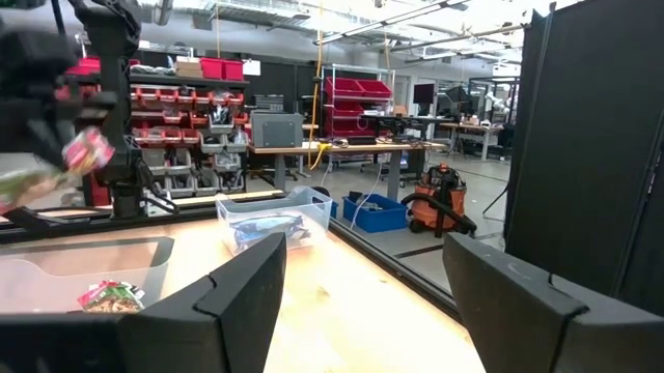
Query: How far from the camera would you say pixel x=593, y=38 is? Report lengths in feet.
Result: 5.8
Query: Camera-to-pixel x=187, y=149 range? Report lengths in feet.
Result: 7.1
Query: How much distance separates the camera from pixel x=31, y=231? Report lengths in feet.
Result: 1.9
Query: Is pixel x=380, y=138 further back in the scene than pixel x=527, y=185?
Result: Yes.
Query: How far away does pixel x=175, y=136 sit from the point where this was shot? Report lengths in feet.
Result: 7.0
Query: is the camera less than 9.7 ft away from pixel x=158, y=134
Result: Yes.
